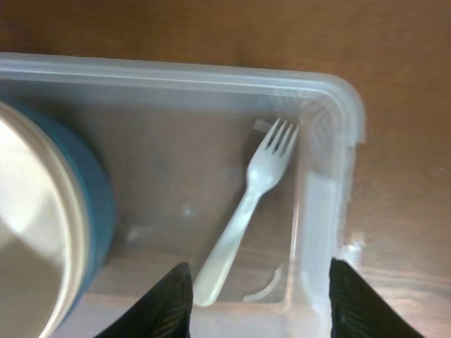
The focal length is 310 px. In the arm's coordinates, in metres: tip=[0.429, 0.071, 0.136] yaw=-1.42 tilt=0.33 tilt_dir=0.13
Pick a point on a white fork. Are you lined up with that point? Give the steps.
White fork: pixel (267, 167)
Spot straight below the gripper: (252, 192)
Error right in the picture ≈ 0.011 m
Error up in the picture ≈ 0.020 m
Picture right, in the arm's axes = (cos(yaw), sin(yaw)) = (cos(-1.42), sin(-1.42)) = (0.150, -0.989)
Picture up, in the arm's axes = (-sin(yaw), cos(yaw)) = (0.989, 0.150)
Move = error right × picture right + error up × picture up = 0.011 × (0.150, -0.989) + 0.020 × (0.989, 0.150) = (0.021, -0.008) m
New position = tip + move = (0.429, 0.071) + (0.021, -0.008) = (0.450, 0.063) m
Distance to move = √(0.021² + (-0.008)²) = 0.022 m
Lined up (within 0.02 m)? 0.022 ≥ 0.02, so no
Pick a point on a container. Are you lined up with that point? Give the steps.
Container: pixel (172, 120)
Spot straight below the gripper: (252, 192)
Error right in the picture ≈ -0.062 m
Error up in the picture ≈ 0.055 m
Picture right, in the arm's axes = (cos(yaw), sin(yaw)) = (cos(-1.42), sin(-1.42)) = (0.150, -0.989)
Picture up, in the arm's axes = (-sin(yaw), cos(yaw)) = (0.989, 0.150)
Move = error right × picture right + error up × picture up = -0.062 × (0.150, -0.989) + 0.055 × (0.989, 0.150) = (0.045, 0.070) m
New position = tip + move = (0.429, 0.071) + (0.045, 0.070) = (0.474, 0.141) m
Distance to move = √(0.045² + 0.070²) = 0.083 m
Lined up (within 0.02 m)? 0.083 ≥ 0.02, so no
